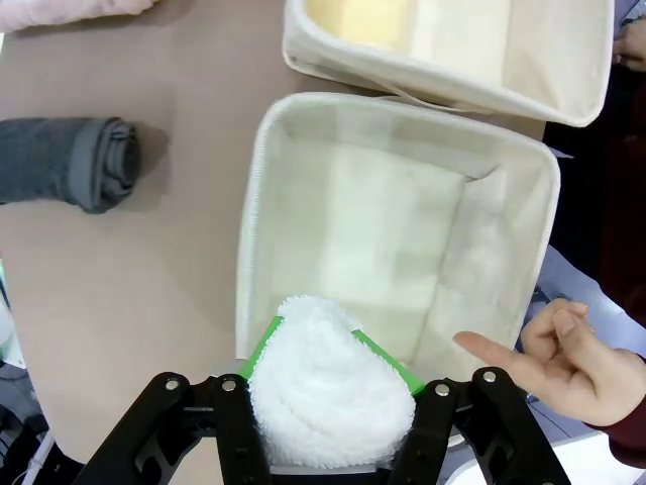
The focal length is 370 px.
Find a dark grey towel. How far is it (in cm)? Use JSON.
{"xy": [82, 162], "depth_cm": 23.1}
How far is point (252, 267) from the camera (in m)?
0.219
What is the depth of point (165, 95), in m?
0.287
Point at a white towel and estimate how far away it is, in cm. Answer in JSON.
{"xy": [333, 408], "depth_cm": 9.2}
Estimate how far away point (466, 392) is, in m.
0.104
